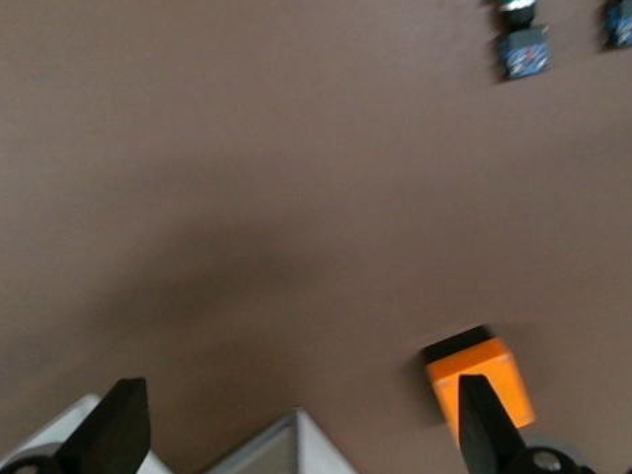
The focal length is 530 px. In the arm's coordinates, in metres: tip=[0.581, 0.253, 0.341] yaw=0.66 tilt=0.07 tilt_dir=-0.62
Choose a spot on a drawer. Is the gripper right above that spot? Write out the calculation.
Drawer: at (300, 473)
Where the gripper would land: (317, 191)
Error right in the picture ≈ -0.018 m
Error up in the picture ≈ -0.225 m
Picture right, in the arm's axes = (cos(yaw), sin(yaw)) = (cos(0.66), sin(0.66)) = (0.790, 0.613)
Picture up, in the arm's axes = (-sin(yaw), cos(yaw)) = (-0.613, 0.790)
Move = error right * picture right + error up * picture up = -0.018 * (0.790, 0.613) + (-0.225) * (-0.613, 0.790) = (0.124, -0.189) m
New position = tip + move = (0.581, 0.253) + (0.124, -0.189) = (0.705, 0.064) m
Distance to move = sqrt(0.124^2 + (-0.189)^2) = 0.226 m
Lined up (within 0.02 m)? 0.226 >= 0.02, so no
